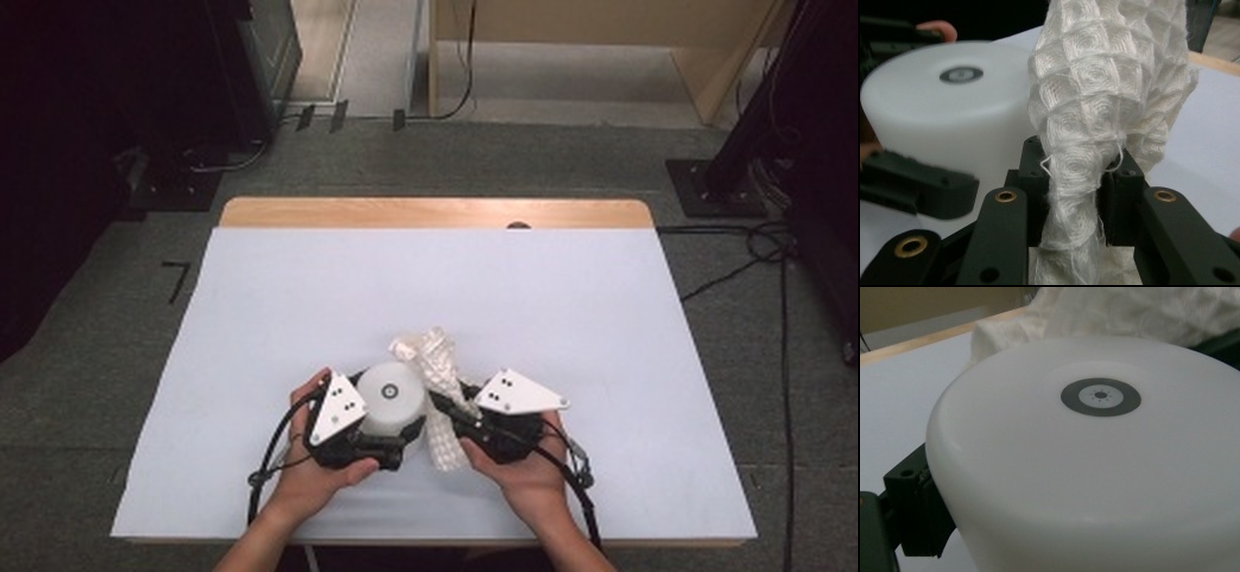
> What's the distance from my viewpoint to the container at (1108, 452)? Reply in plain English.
2.3 inches from the camera.
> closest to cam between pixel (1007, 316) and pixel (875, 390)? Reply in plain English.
Pixel (875, 390), by the look of it.
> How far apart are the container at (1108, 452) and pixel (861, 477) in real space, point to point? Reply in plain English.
Just about 8.5 inches.
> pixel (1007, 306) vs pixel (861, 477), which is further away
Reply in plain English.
Pixel (1007, 306) is deeper.
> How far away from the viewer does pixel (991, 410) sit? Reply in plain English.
About 2.8 inches.
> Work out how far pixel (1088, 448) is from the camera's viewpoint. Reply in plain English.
Roughly 2.3 inches.
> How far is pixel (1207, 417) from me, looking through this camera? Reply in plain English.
It's roughly 2.4 inches from the lens.
